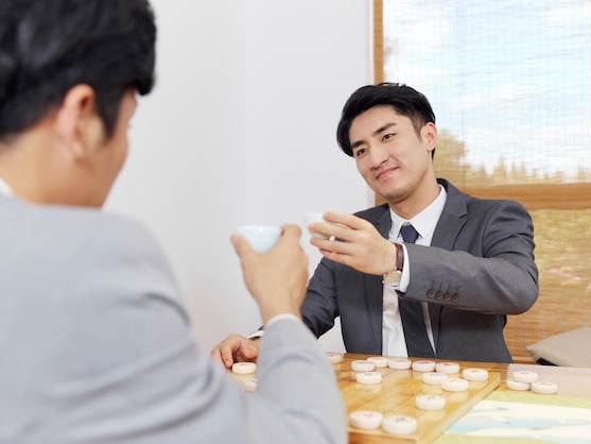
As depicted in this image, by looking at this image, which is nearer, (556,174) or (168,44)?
(168,44)

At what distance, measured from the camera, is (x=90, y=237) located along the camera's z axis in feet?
1.85

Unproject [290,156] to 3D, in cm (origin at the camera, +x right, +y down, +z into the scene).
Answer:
(-3, -33, 328)

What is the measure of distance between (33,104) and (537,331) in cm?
284

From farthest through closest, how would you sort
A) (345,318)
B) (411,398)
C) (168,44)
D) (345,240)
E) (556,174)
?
(556,174)
(168,44)
(345,318)
(345,240)
(411,398)

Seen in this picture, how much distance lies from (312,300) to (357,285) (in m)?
0.17

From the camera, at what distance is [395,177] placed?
2.16 metres

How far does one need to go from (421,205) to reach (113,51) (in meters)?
1.66

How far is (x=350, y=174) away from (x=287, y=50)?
0.72 m

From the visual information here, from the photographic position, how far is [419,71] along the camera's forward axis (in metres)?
3.26

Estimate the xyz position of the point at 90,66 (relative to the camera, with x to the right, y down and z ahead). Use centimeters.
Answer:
(-22, -16, 69)

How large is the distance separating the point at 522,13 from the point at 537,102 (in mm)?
433

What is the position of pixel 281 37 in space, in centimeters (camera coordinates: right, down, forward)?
(-7, -94, 330)

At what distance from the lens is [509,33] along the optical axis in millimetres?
3111

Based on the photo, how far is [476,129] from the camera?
3162 millimetres

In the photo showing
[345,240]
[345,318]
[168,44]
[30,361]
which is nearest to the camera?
[30,361]

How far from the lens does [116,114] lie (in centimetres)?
74

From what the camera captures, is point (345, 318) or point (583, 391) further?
point (345, 318)

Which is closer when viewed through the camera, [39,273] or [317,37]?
[39,273]

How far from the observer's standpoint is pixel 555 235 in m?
3.02

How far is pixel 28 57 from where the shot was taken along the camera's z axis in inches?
26.0

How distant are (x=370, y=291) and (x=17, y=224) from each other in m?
1.58

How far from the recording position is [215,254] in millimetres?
2855
